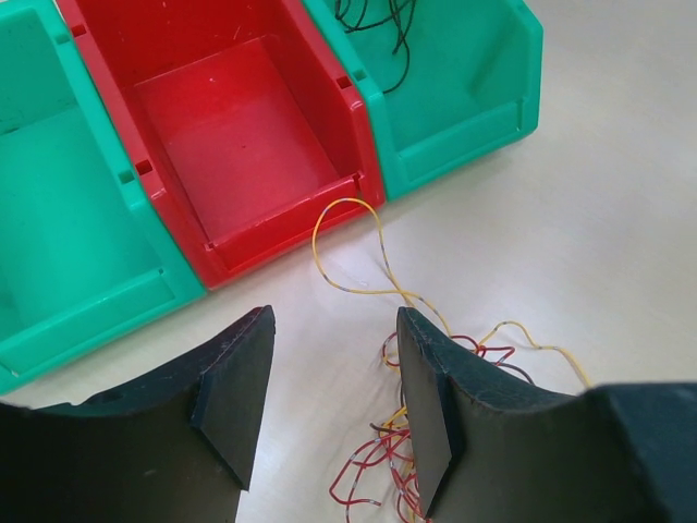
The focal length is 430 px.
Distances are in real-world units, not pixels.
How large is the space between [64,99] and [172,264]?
0.521 feet

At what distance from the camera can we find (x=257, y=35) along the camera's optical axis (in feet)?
1.03

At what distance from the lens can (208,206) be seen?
0.929 feet

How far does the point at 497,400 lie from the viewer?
0.07 metres

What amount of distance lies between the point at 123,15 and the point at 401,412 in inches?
11.46

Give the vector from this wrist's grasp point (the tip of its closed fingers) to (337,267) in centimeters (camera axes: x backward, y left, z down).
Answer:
(-13.5, 0.4, -1.6)

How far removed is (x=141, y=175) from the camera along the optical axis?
0.21 m

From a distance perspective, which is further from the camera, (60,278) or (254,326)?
(60,278)

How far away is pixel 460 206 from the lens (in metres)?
0.30

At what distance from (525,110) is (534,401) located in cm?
25.7

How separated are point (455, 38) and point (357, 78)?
0.407 ft

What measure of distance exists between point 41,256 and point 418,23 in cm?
31.6

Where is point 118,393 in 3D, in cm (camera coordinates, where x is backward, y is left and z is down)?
(-7.6, 4.2, 2.3)

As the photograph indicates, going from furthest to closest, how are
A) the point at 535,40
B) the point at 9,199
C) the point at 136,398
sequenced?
the point at 9,199 > the point at 535,40 > the point at 136,398

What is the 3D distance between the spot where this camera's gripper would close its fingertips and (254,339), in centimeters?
3.9

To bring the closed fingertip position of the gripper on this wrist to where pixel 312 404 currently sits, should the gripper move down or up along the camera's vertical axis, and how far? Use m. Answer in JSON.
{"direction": "down", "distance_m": 0.068}

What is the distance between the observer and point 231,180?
28.9 centimetres

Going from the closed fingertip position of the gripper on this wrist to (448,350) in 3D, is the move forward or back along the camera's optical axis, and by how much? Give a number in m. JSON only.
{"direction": "back", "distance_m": 0.049}

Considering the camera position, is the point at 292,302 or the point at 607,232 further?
the point at 607,232

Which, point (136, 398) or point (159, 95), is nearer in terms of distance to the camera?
point (136, 398)

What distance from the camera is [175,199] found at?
0.703 ft

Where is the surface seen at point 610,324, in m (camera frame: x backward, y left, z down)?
(-0.288, -0.177, 0.039)

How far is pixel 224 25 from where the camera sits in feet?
0.96

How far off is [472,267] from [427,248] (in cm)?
3.3

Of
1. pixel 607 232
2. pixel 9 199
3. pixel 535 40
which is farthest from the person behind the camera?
pixel 607 232

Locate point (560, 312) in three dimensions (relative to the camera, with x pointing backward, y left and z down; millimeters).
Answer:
(-288, -142, 30)

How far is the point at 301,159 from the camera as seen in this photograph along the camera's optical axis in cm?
29.7
